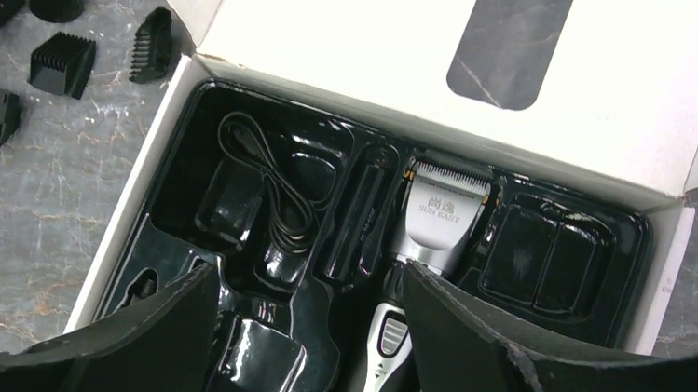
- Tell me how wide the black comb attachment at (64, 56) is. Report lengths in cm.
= 4.9
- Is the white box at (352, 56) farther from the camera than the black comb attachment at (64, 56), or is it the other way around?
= black comb attachment
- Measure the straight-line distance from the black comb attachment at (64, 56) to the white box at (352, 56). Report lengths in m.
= 0.248
